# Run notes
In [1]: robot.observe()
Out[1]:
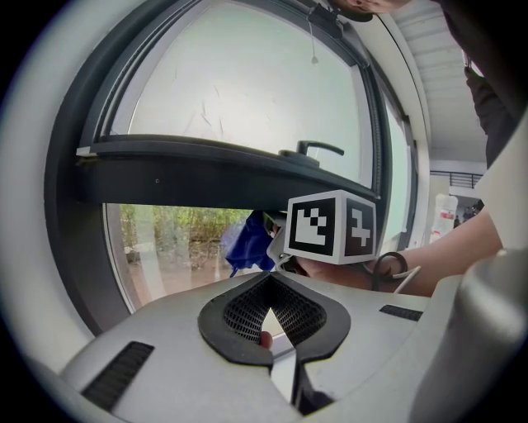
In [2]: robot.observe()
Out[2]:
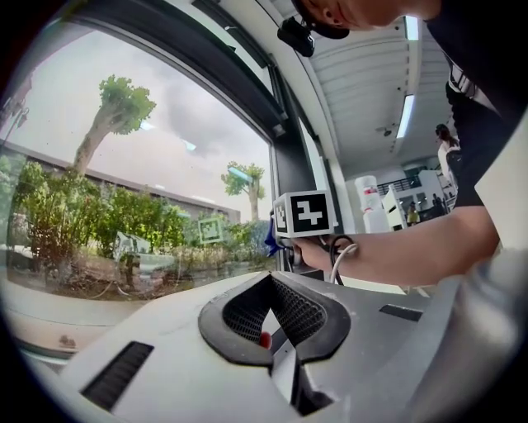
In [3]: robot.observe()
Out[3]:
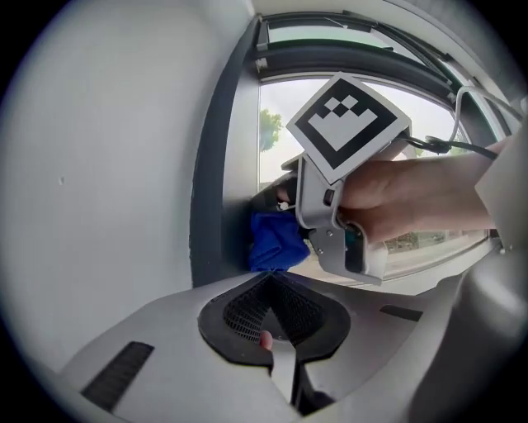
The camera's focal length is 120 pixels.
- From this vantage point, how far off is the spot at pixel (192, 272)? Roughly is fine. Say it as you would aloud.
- thirteen centimetres
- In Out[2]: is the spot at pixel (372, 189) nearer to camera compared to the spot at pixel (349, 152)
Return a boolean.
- true
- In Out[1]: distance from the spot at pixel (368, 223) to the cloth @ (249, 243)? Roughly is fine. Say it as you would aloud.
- twenty-two centimetres
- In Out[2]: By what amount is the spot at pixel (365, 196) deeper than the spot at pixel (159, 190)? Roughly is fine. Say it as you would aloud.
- one hundred seventeen centimetres
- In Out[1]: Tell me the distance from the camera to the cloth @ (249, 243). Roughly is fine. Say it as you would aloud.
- twenty-six centimetres
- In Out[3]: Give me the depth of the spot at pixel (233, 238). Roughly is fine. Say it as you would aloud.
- fourteen centimetres
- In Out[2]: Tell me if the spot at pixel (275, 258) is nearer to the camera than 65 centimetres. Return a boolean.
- true
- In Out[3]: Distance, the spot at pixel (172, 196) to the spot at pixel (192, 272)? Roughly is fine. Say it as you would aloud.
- nine centimetres
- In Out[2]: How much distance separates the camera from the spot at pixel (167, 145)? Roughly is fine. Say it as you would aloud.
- nineteen centimetres
